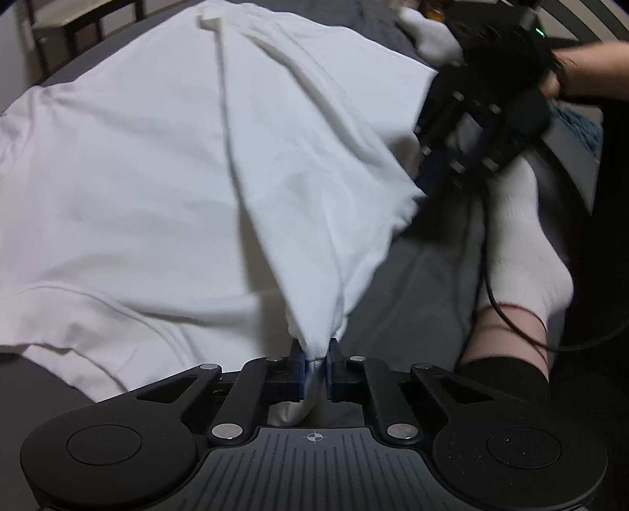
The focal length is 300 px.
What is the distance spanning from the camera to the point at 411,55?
428mm

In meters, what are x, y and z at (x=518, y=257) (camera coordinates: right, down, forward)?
(0.178, -0.001, 0.217)

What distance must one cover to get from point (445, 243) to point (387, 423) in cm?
21.2

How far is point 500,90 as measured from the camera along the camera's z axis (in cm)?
17.4

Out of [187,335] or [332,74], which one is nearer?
[187,335]

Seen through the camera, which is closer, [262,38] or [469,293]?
[469,293]

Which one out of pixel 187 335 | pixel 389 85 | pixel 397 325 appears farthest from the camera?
pixel 389 85

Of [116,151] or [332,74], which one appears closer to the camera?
[116,151]

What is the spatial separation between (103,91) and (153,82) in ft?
0.203

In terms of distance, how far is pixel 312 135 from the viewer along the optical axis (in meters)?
0.233

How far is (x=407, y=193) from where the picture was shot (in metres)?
0.235

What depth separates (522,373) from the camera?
0.148 m

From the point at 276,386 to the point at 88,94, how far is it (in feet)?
1.167

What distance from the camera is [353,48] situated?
36.3 cm

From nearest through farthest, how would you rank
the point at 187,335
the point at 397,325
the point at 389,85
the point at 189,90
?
the point at 187,335, the point at 397,325, the point at 189,90, the point at 389,85

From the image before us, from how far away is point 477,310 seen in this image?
0.219 m

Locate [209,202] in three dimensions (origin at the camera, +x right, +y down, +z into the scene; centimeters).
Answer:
(-7.6, -3.9, 20.6)

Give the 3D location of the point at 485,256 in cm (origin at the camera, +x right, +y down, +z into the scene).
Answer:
(15.8, -0.1, 24.5)

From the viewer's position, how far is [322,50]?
335 millimetres

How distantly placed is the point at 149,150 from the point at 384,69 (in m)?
0.324

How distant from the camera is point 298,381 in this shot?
92 millimetres

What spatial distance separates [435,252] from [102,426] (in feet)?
0.803

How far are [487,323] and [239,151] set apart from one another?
0.235 metres
